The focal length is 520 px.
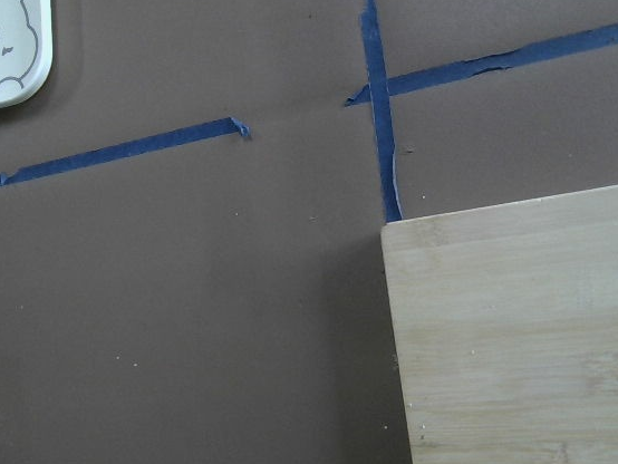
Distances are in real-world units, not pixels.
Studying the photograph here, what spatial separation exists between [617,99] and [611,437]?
15.7 cm

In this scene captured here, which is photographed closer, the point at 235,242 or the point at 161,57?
the point at 235,242

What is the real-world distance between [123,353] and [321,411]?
135mm

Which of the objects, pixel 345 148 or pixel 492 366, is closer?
pixel 492 366

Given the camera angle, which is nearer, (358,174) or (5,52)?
(358,174)

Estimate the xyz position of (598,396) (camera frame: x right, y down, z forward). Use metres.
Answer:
(0.129, 0.073, 0.229)

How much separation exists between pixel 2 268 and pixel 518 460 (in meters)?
0.348

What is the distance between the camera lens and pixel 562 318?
9.31 inches

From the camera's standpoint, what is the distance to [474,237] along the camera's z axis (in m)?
0.251

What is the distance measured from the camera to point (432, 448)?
248 millimetres

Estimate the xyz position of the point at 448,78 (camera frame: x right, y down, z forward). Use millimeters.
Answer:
(74, -82, 277)

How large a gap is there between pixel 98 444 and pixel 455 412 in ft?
0.742

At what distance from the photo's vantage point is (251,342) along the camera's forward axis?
300mm

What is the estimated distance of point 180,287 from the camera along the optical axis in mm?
318

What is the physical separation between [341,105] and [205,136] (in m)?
0.087

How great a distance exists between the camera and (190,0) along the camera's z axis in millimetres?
332

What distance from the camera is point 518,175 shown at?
0.263 metres

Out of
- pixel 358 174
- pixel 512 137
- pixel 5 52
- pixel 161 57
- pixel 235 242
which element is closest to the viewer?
pixel 512 137

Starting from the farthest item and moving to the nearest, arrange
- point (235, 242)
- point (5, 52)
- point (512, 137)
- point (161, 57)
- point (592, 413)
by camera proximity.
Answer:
point (5, 52)
point (161, 57)
point (235, 242)
point (512, 137)
point (592, 413)

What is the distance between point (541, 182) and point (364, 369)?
133 millimetres

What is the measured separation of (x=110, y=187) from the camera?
0.339 metres

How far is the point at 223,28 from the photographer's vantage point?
1.058 feet

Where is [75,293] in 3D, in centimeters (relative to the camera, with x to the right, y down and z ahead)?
(-15.6, 4.1, 34.2)
